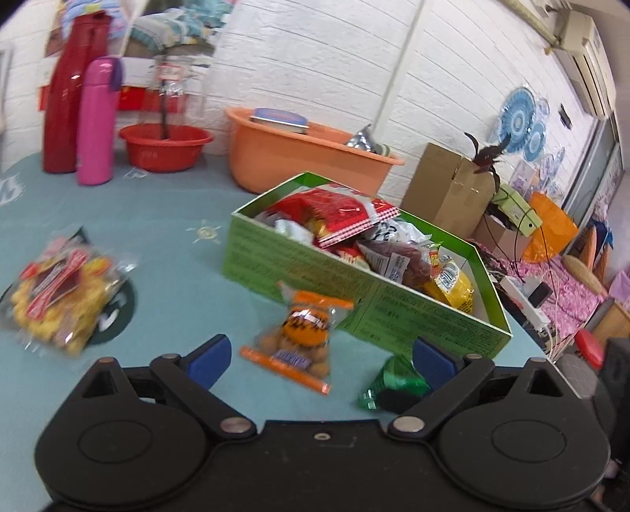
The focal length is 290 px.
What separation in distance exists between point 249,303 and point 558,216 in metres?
1.34

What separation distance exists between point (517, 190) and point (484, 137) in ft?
1.54

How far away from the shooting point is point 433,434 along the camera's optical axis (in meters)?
0.06

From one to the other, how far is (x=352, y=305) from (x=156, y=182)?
0.37 m

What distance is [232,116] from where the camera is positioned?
38.9 centimetres

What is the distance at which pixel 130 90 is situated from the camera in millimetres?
399

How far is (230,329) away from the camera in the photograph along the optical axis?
22.5 centimetres

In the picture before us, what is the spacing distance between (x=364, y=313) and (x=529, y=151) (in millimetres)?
1349

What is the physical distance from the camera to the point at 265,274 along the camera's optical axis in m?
0.26

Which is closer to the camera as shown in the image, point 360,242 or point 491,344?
point 491,344

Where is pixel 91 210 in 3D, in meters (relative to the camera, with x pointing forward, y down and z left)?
(0.284, -0.075, 0.297)

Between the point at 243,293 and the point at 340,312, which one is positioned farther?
the point at 243,293

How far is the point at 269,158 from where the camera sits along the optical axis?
1.365ft

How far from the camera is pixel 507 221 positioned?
906 millimetres

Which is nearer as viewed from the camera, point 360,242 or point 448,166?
point 360,242

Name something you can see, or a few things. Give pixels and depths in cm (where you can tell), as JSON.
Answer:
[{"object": "red flask", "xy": [65, 99]}, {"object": "red bowl", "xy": [165, 146], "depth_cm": 38.7}, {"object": "pink bottle", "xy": [97, 122], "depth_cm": 28.2}, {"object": "orange tub", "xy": [303, 154], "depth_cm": 41.7}, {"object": "yellow snack pack", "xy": [59, 292]}, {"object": "orange nut pack", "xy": [303, 339], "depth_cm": 19.7}]

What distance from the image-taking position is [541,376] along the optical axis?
0.07m

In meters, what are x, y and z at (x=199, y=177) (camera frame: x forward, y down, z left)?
(0.455, -0.159, 0.211)
